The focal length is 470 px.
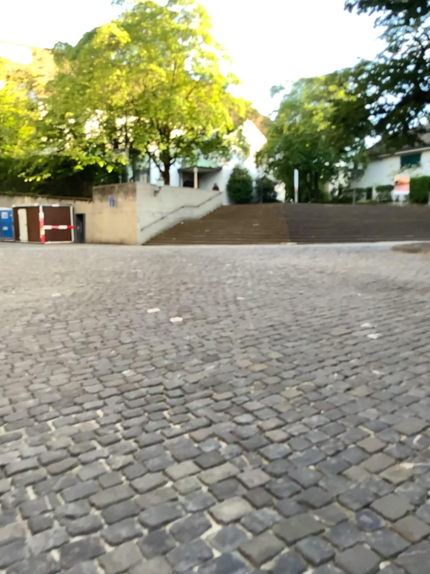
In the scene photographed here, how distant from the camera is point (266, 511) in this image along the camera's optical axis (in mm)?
2014

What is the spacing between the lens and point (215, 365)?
3820 mm

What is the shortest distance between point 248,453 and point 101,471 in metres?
0.76

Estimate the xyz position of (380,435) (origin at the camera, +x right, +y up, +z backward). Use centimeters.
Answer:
(94, -87, -264)

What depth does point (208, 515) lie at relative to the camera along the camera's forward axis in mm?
1996

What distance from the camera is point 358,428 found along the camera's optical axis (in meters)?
2.74

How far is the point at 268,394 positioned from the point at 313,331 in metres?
1.59

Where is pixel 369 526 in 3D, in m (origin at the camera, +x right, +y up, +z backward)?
(0.63, -1.00, -1.91)

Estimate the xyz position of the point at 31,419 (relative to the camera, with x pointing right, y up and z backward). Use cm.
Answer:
(-113, -86, -291)

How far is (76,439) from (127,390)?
0.73m

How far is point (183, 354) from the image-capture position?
4.08 meters

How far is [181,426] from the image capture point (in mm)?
2807

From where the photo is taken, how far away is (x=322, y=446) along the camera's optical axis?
8.38 feet

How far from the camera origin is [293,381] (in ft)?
11.3

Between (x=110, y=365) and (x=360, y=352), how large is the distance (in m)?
2.10

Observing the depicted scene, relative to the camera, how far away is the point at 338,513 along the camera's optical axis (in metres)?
2.00

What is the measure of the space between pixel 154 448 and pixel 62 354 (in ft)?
6.12
